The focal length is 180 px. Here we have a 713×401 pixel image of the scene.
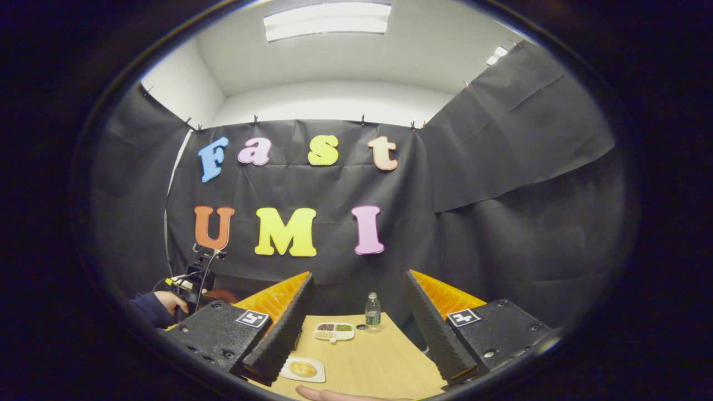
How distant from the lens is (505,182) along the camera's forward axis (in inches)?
21.43

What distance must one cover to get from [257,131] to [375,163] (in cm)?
89.5

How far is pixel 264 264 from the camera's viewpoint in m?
0.850

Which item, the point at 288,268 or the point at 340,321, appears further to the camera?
the point at 288,268

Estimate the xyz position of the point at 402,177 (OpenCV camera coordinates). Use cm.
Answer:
(28.3, -18.9, 110.3)

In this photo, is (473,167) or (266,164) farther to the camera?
(266,164)

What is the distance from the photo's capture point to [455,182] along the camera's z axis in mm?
880

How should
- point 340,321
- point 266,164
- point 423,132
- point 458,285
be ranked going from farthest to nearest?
point 423,132 → point 266,164 → point 458,285 → point 340,321

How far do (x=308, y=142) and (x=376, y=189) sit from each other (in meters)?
0.573

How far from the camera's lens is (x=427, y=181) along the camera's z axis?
1.116m

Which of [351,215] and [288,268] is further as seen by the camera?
[351,215]

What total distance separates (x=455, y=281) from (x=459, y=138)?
35.69 inches

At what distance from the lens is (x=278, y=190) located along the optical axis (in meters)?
0.982

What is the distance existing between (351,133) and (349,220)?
69.2 centimetres

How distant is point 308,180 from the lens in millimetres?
1035

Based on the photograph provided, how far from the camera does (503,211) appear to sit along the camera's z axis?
56.2cm

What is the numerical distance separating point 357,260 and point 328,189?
1.621ft

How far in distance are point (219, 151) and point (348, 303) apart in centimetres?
142.0

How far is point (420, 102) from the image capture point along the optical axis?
1603 mm

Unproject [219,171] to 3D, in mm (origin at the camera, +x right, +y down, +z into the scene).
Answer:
(-916, -243, 905)

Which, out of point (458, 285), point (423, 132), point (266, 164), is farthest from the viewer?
point (423, 132)

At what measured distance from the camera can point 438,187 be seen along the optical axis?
1.036 m

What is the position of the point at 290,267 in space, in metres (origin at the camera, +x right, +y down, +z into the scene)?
(-0.369, 0.395, 0.882)
